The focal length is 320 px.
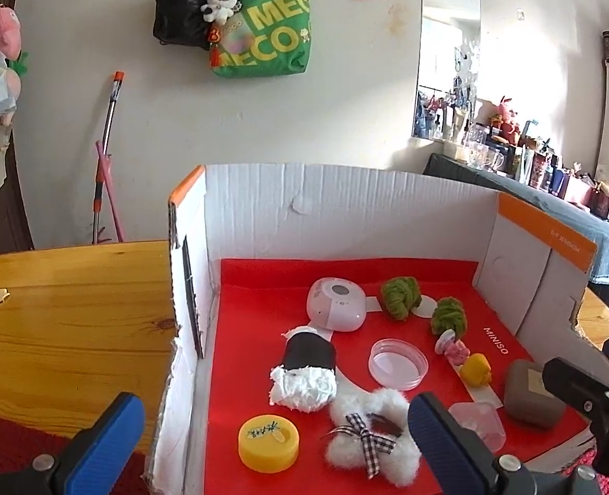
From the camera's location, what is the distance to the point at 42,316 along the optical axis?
7.97 inches

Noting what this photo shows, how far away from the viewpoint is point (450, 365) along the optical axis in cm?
19.9

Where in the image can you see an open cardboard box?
(317,213)

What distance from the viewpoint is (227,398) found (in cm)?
16.1

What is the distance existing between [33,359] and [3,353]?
3.7 centimetres

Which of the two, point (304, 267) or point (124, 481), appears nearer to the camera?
point (124, 481)

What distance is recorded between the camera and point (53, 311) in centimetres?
21.0

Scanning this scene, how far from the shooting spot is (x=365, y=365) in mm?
192

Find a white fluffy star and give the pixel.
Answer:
(372, 445)

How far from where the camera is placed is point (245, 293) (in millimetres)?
255

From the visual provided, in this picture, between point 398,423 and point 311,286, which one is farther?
point 311,286

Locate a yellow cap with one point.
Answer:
(269,444)

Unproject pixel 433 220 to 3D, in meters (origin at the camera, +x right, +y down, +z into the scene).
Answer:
(0.121, -0.029, 0.282)

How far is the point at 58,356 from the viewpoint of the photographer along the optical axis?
0.555ft

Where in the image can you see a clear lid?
[398,364]

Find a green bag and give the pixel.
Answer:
[265,30]

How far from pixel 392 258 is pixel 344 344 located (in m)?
0.11

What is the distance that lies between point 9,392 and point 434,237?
377mm

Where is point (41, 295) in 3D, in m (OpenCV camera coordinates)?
(-0.250, 0.036, 0.225)

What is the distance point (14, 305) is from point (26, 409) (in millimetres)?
140

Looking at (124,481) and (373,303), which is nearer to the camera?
(124,481)

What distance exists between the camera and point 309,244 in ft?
0.90
